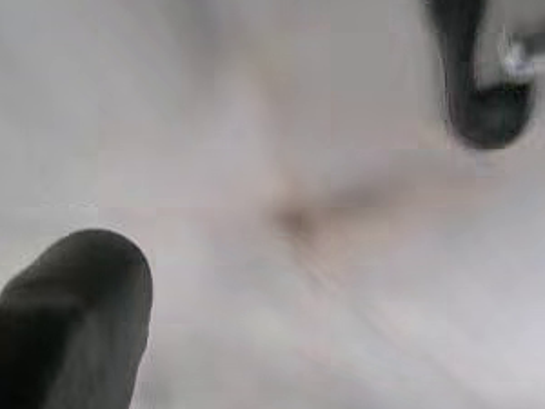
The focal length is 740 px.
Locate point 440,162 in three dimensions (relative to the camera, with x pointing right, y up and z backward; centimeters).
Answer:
(13.4, 3.3, -57.7)

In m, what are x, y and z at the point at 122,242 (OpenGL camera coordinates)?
(-0.021, -0.005, -0.104)

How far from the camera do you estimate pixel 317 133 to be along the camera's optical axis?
1.928 feet

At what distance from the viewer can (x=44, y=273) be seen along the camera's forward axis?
8.9 cm

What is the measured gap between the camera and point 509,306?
597 millimetres

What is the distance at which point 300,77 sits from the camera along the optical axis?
0.578 meters

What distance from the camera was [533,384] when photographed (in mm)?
613

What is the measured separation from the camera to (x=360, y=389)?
63.9 cm

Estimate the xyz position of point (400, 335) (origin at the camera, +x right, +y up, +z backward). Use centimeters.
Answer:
(11.0, -11.2, -61.9)

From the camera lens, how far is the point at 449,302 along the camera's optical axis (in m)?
0.605

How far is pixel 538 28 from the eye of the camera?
0.283 m

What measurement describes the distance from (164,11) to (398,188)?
230 millimetres

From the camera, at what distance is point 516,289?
59.3 centimetres

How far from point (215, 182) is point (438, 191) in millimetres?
183
